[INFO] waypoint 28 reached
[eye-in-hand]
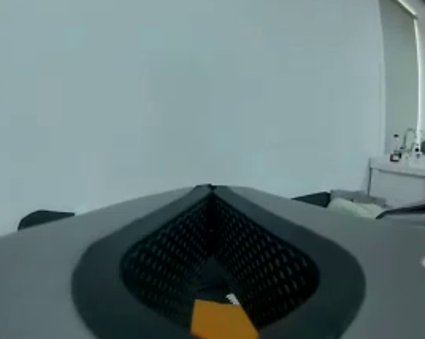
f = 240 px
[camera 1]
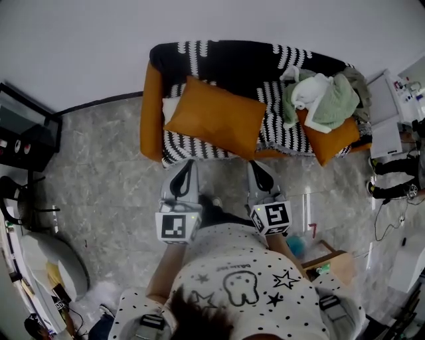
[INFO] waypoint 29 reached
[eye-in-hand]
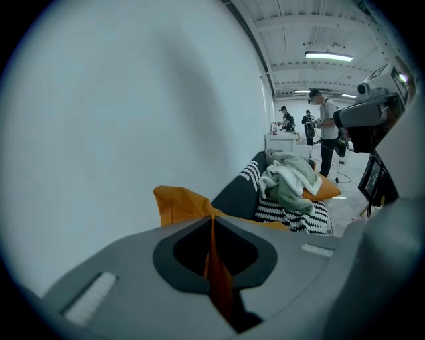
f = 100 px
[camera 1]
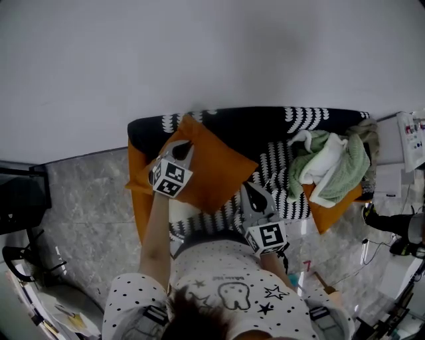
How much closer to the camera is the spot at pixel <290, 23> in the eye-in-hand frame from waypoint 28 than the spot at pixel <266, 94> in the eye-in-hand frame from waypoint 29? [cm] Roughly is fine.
142 centimetres
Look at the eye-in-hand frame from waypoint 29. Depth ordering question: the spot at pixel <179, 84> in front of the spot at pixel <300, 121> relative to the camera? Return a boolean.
true
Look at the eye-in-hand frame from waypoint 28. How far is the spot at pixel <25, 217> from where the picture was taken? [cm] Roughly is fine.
74 centimetres
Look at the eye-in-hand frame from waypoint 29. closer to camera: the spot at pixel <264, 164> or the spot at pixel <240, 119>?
the spot at pixel <240, 119>
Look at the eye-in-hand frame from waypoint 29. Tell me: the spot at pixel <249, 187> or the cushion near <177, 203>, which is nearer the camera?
the cushion near <177, 203>
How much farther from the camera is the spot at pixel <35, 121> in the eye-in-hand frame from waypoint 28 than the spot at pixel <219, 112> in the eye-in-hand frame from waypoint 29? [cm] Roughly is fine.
28 centimetres
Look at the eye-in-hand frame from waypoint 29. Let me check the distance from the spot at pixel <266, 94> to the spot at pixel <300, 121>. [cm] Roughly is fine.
314 centimetres
